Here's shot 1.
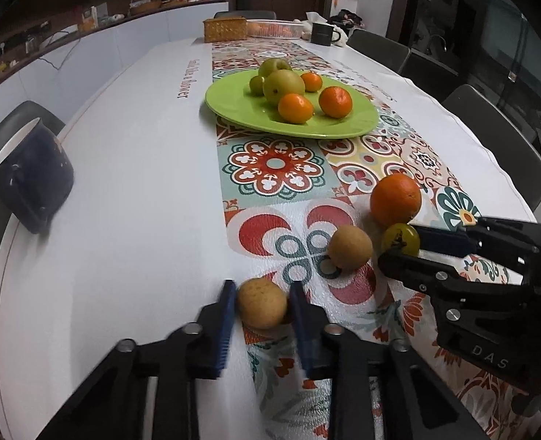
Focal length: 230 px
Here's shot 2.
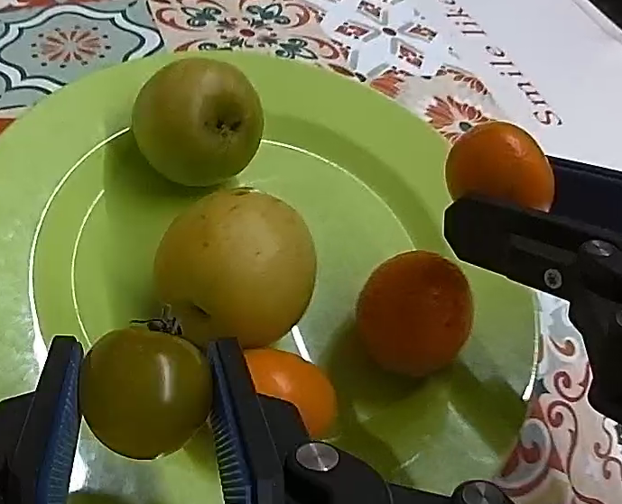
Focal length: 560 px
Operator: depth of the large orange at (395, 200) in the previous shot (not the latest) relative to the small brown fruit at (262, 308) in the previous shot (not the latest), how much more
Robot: approx. 34 millimetres
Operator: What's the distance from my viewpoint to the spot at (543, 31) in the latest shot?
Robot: approx. 419 millimetres
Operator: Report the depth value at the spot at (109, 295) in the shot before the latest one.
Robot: approx. 115 millimetres
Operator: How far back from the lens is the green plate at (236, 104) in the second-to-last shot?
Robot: approx. 242 millimetres
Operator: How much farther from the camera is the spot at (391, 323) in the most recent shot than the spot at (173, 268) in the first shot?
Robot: 40 millimetres
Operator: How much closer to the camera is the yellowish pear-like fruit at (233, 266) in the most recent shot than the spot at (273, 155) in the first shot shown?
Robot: 52 millimetres
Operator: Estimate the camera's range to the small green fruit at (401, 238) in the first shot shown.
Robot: approx. 125 millimetres
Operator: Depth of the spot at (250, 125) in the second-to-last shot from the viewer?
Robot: approx. 194 millimetres
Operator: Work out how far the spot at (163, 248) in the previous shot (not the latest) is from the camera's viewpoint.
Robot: approx. 139 millimetres
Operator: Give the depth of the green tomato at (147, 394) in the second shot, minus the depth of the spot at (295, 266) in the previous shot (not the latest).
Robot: -39 millimetres
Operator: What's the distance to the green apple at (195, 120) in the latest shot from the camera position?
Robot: approx. 184 millimetres
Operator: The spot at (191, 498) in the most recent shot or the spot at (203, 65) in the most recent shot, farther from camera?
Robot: the spot at (203, 65) in the most recent shot
